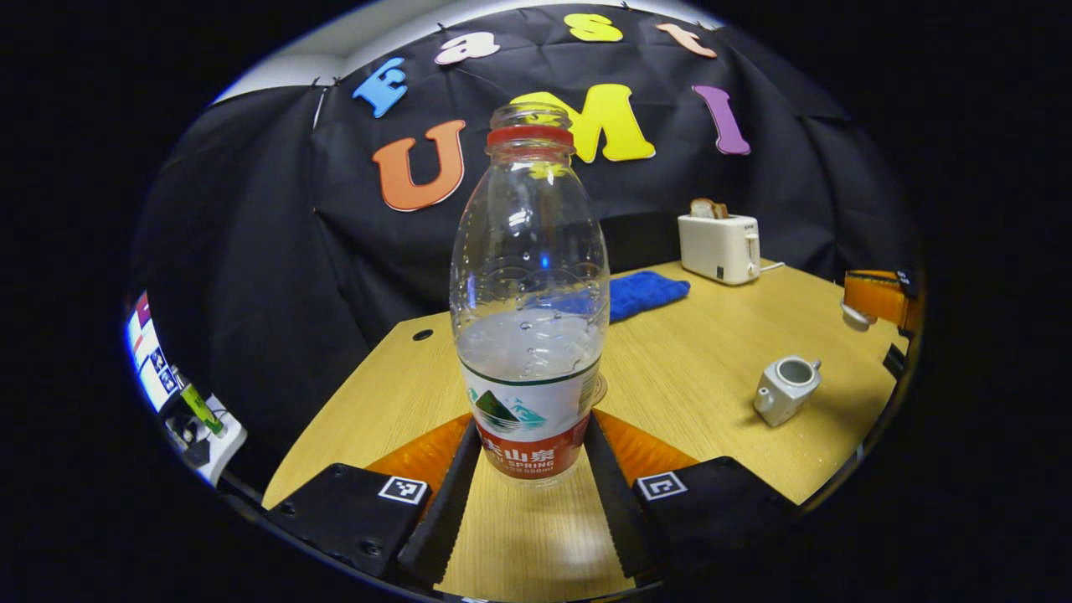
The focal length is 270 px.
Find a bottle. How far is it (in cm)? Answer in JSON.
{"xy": [530, 275], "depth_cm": 8.2}
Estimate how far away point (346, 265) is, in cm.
67.0
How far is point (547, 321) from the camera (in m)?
0.085
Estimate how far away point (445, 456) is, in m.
0.093
